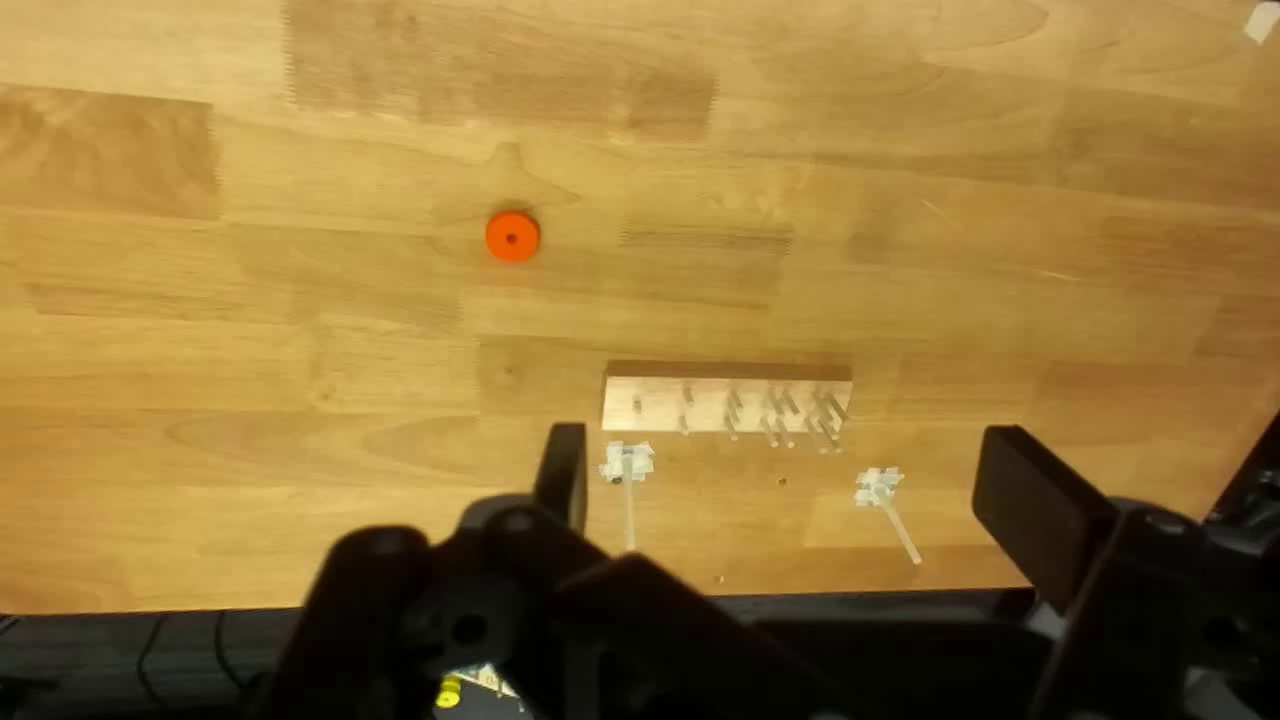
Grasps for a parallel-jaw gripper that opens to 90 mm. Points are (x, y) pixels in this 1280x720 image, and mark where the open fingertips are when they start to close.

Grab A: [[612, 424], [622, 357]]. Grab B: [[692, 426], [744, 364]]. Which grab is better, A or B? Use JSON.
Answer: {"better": "B", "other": "off_balance"}

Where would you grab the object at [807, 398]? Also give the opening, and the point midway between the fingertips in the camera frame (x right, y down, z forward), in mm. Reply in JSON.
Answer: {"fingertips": [[736, 436], [752, 353]], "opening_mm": 85, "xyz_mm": [86, 28, 629]}

